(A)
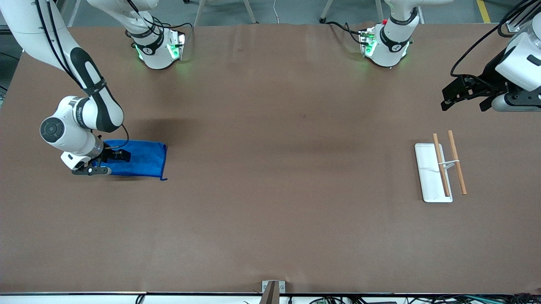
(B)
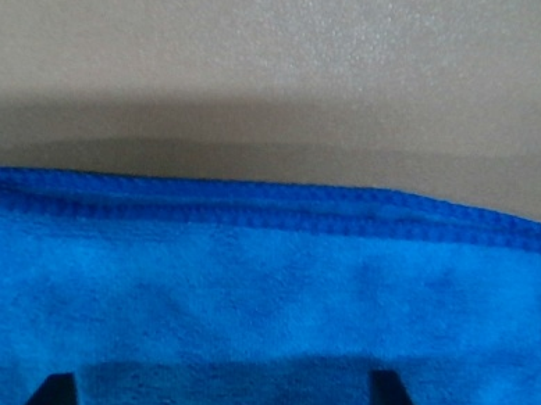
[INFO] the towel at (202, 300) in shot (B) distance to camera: 148 mm
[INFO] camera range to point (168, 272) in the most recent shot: 146 mm
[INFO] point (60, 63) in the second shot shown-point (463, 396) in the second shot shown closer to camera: point (60, 63) in the second shot shown
